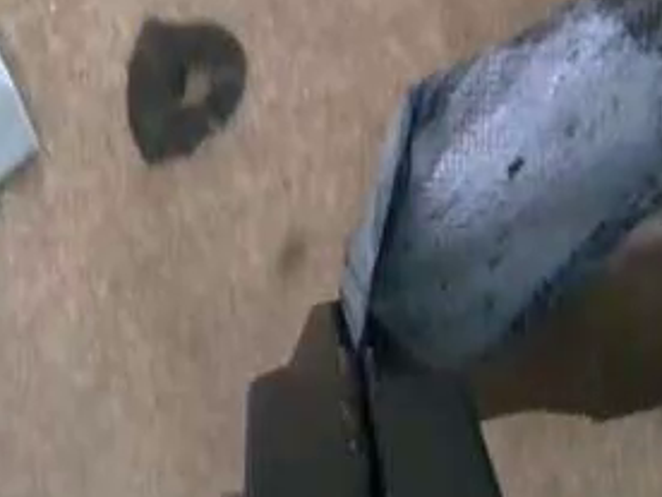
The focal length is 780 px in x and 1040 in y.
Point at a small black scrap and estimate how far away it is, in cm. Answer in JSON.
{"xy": [185, 66], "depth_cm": 39.4}
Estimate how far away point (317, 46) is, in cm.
39.2
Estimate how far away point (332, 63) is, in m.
0.390
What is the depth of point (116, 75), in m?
0.396
